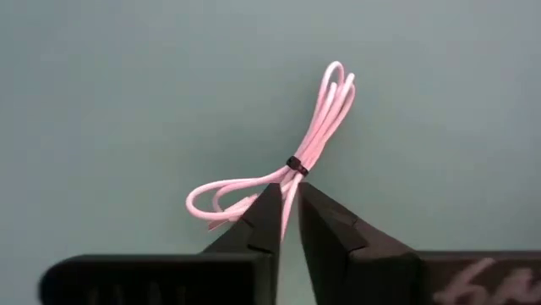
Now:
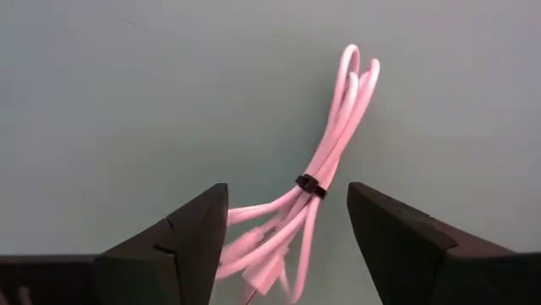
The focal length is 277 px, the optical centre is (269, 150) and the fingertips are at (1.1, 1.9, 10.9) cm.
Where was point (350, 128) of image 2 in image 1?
[327, 124]
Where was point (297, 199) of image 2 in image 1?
[285, 174]
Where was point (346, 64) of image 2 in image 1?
[328, 77]
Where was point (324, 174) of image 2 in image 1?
[306, 157]
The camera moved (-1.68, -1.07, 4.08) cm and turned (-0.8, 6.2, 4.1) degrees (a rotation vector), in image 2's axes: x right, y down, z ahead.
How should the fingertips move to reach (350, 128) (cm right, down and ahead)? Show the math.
Same point in image 1: (327, 124)
Lens distortion: small
Corrected for the turn = (327, 124) rotated by (0.8, -6.2, -4.1) degrees = (294, 118)
Disparity in x = 294 − 350 = -56 px
Pixels from centre = 294 − 269 = 25 px
Depth = (focal length × move right − pixels from centre × move ahead) ÷ disparity = (277 × (-1.68) − 25 × 4.08) ÷ (-56) = (-465.36 − 102) ÷ (-56) = -567.36 ÷ (-56) = 10.1 cm
Right of the camera = (x − centre x) × depth ÷ focal length = (350 − 269) × 10.1 ÷ 277 = 3.0 cm
Down from the camera = (y − centre y) × depth ÷ focal length = (128 − 150) × 10.1 ÷ 277 = -0.8 cm
Offset = (right, down, depth) − fingertips = (3.0, -0.8, 10.1) − (1.1, 1.9, 10.9) = (1.9, -2.7, -0.8) cm
Between the fingers? no
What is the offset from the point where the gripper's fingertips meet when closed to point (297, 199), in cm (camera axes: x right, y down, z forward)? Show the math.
Same point in image 1: (285, 174)
Lens distortion: small
Corrected for the turn = (285, 174) rotated by (0.8, -6.2, -4.1) degrees = (257, 170)
Disparity in x = 257 − 297 = -40 px
Pixels from centre = 257 − 269 = -12 px
Depth = (focal length × move right − pixels from centre × move ahead) ÷ disparity = (277 × (-1.68) − (-12) × 4.08) ÷ (-40) = (-465.36 − (-48.96)) ÷ (-40) = -416.4 ÷ (-40) = 10.4 cm
Right of the camera = (x − centre x) × depth ÷ focal length = (297 − 269) × 10.4 ÷ 277 = 1.1 cm
Down from the camera = (y − centre y) × depth ÷ focal length = (199 − 150) × 10.4 ÷ 277 = 1.8 cm
Offset = (right, down, depth) − fingertips = (1.1, 1.8, 10.4) − (1.1, 1.9, 10.9) = (0.0, -0.1, -0.5) cm
Between the fingers? yes
